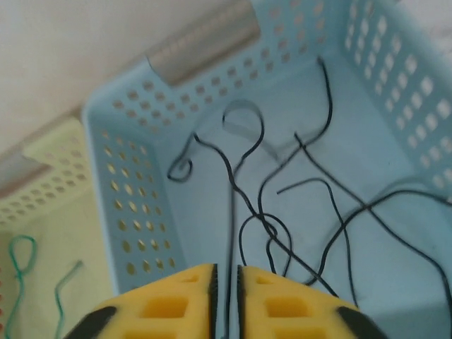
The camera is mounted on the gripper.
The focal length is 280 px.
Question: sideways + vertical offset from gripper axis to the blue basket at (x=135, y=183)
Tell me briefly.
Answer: It's 2.9 in left and 1.3 in down.

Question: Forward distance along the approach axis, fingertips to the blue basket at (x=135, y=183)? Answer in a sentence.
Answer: The blue basket at (x=135, y=183) lies ahead of the gripper tips, along the gripper axis, by 5.0 in.

